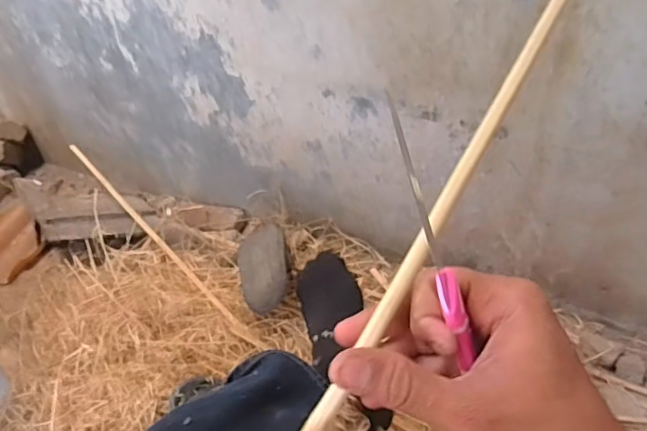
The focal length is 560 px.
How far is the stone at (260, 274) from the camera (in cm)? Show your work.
Edges: (258, 225), (272, 311)
True size ~ 19.3 cm
Size in the image = sqrt((272 - 258)**2 + (311 - 225)**2) = 87 px
Distance from the camera = focal length * true size / size in the image = 560 * 19.3 / 87 = 124.2 cm
